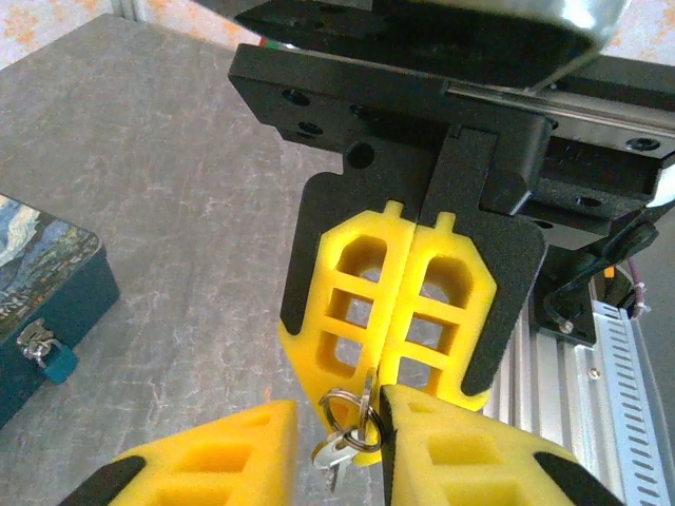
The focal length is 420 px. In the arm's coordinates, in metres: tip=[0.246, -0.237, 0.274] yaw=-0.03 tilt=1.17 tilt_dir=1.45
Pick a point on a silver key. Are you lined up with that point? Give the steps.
Silver key: at (333, 455)
Where the gripper would land if it went straight down: (335, 412)
Offset right in the picture ≈ 0.001 m
Offset up in the picture ≈ -0.006 m
Picture right, in the arm's axes = (cos(yaw), sin(yaw)) = (cos(-0.03), sin(-0.03)) = (1.000, -0.030)
Picture up, in the arm's axes = (-sin(yaw), cos(yaw)) = (0.030, 1.000)
Move = offset right · picture right + offset up · picture up = 0.001 · (1.000, -0.030) + (-0.006) · (0.030, 1.000) = (0.001, -0.006) m
Target = tip + move = (0.246, -0.237) + (0.001, -0.006) = (0.247, -0.243) m
Distance to move = √(0.001² + (-0.006)²) = 0.006 m
Lined up (within 0.02 m)? 0.006 < 0.02, so yes
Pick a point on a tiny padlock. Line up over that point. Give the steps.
Tiny padlock: at (57, 361)
Where the gripper would land if it went straight down: (335, 412)
Offset right in the picture ≈ -0.179 m
Offset up in the picture ≈ 0.111 m
Picture right, in the arm's axes = (cos(yaw), sin(yaw)) = (cos(-0.03), sin(-0.03)) = (1.000, -0.030)
Picture up, in the arm's axes = (-sin(yaw), cos(yaw)) = (0.030, 1.000)
Move = offset right · picture right + offset up · picture up = -0.179 · (1.000, -0.030) + 0.111 · (0.030, 1.000) = (-0.176, 0.116) m
Target = tip + move = (0.246, -0.237) + (-0.176, 0.116) = (0.070, -0.121) m
Distance to move = √((-0.176)² + 0.116²) = 0.211 m
Lined up already (within 0.02 m)? 0.211 ≥ 0.02, so no
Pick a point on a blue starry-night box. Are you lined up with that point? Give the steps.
Blue starry-night box: at (57, 281)
Where the gripper would land if it went straight down: (335, 412)
Offset right in the picture ≈ -0.179 m
Offset up in the picture ≈ 0.149 m
Picture right, in the arm's axes = (cos(yaw), sin(yaw)) = (cos(-0.03), sin(-0.03)) = (1.000, -0.030)
Picture up, in the arm's axes = (-sin(yaw), cos(yaw)) = (0.030, 1.000)
Move = offset right · picture right + offset up · picture up = -0.179 · (1.000, -0.030) + 0.149 · (0.030, 1.000) = (-0.175, 0.154) m
Target = tip + move = (0.246, -0.237) + (-0.175, 0.154) = (0.071, -0.083) m
Distance to move = √((-0.175)² + 0.154²) = 0.233 m
Lined up (within 0.02 m)? 0.233 ≥ 0.02, so no
